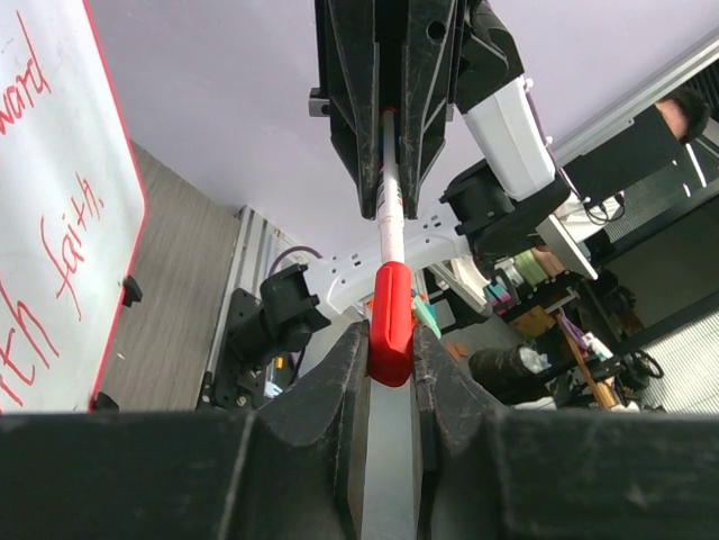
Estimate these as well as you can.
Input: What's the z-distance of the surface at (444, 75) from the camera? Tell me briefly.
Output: Maybe 24.0 centimeters.
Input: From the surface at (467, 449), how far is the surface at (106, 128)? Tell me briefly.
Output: ~54.2 centimeters
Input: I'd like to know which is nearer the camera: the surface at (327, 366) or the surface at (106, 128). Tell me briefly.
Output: The surface at (327, 366).
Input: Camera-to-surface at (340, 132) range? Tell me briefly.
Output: Roughly 25.2 centimeters from the viewpoint.
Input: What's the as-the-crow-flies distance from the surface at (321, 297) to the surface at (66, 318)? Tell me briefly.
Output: approx 25.7 centimeters
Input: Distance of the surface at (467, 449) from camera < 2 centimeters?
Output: No.
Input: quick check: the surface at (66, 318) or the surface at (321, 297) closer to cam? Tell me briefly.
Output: The surface at (66, 318) is closer to the camera.
